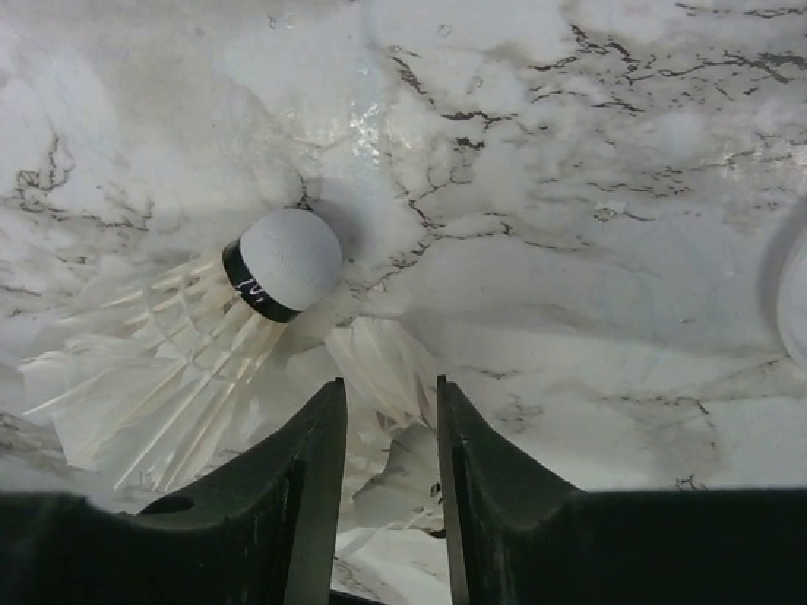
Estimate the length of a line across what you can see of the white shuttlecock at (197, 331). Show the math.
Physical size ≈ 8.8 cm
Edges: (68, 456), (316, 217)
Size in pixels = √((316 - 68)² + (456 - 217)²) = 344 px
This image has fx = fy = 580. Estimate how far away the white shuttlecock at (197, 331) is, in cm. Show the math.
Depth = focal length · physical size / size in pixels = 580 · 8.8 / 344 = 14.8 cm
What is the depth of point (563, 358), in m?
0.168
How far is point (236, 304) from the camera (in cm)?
14.7
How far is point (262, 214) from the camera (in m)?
0.165
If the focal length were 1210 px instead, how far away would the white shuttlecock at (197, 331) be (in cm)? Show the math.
Depth = focal length · physical size / size in pixels = 1210 · 8.8 / 344 = 31.0 cm
